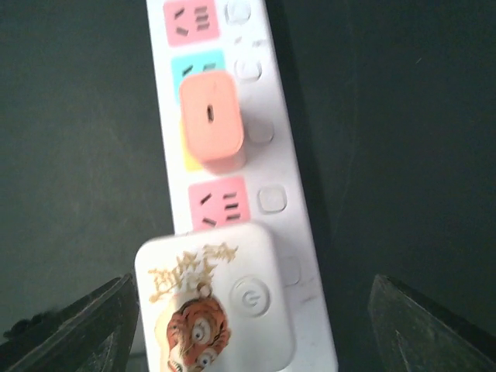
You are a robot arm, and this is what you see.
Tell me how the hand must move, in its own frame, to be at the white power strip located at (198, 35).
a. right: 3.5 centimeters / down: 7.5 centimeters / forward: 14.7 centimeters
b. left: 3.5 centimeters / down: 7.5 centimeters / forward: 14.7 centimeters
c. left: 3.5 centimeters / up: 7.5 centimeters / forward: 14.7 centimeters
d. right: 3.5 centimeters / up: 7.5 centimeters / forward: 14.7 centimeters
c.
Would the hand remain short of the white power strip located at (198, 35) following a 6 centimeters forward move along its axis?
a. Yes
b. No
a.
